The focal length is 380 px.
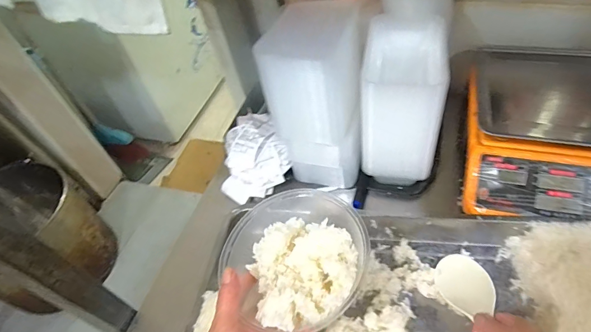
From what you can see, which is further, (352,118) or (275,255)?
(352,118)

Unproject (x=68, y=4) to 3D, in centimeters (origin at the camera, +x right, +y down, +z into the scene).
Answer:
(-46.6, -33.9, 82.8)

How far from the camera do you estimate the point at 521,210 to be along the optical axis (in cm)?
56.1

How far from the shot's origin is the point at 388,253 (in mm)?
592

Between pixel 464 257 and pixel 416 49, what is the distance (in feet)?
1.096

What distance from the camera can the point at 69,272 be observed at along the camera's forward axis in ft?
1.639

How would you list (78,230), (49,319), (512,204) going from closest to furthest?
(512,204), (78,230), (49,319)

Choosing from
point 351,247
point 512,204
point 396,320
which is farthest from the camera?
point 512,204

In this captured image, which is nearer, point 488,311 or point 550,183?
point 488,311

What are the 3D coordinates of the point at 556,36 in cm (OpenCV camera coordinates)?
(49.7, -24.7, 65.2)

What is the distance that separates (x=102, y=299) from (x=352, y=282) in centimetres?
35.1

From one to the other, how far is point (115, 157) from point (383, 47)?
197.4 cm

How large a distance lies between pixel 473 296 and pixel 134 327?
1.614 feet

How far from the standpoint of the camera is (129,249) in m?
1.749

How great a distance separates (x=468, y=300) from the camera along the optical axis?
1.631 feet

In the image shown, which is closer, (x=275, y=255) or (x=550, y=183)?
(x=275, y=255)

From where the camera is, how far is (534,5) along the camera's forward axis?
24.68 inches

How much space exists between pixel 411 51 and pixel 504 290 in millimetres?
392

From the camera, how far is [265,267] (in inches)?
17.68

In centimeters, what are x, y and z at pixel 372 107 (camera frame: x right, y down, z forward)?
(11.3, -8.5, 53.2)

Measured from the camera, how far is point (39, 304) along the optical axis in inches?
64.31

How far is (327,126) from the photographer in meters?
0.591

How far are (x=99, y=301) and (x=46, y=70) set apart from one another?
1.472 metres
